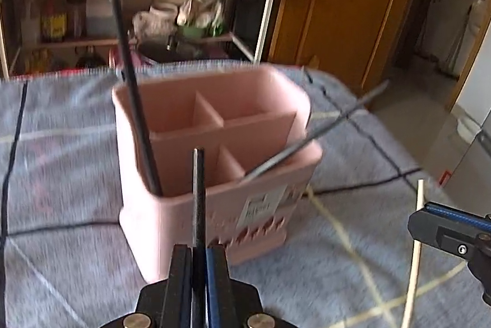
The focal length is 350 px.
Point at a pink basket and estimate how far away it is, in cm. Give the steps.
Position in the image: (268, 103)
Endpoints: (197, 73), (236, 262)
Apparent span = √((236 − 197)² + (262 − 73)²) = 193 px
Actual span ≈ 17.1 cm
Depth = focal length × actual span ÷ apparent span = 350 × 17.1 ÷ 193 = 31.0 cm
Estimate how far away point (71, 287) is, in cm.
26.5
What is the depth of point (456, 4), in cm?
260.4
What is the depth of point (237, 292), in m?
0.10
